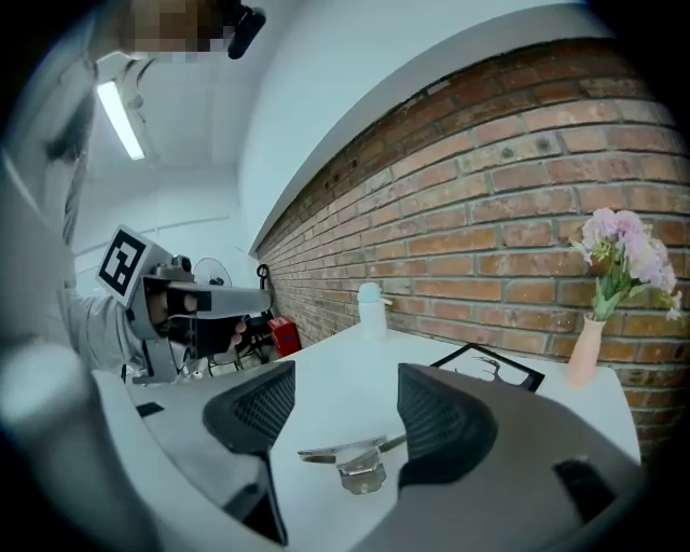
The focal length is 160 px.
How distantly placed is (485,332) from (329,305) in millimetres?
714

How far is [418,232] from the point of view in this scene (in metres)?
0.411

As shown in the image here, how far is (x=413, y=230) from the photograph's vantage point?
0.422 meters

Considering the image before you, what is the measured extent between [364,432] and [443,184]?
20.85 inches

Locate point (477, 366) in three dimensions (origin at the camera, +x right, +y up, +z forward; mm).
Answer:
(278, -181, 268)

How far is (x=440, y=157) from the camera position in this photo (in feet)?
1.016

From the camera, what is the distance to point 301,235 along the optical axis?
97.9 cm

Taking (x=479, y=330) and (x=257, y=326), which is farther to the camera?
(x=257, y=326)

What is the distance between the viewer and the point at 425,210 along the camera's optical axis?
0.382 meters

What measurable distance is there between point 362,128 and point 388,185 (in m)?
0.209

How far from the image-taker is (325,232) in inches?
30.22

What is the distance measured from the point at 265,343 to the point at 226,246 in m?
1.618

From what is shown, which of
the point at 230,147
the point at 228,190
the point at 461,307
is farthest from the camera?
the point at 228,190

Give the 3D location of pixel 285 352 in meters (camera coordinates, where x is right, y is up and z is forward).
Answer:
(-0.609, -0.713, 1.509)

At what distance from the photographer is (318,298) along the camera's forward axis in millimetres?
969

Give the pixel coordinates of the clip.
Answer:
[355, 456]

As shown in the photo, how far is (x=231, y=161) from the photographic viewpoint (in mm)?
1998

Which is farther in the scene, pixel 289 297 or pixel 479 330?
pixel 289 297
